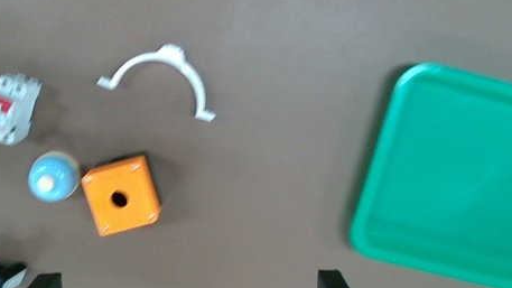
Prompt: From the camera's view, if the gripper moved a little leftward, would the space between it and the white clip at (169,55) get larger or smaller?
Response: smaller

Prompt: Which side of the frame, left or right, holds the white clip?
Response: left

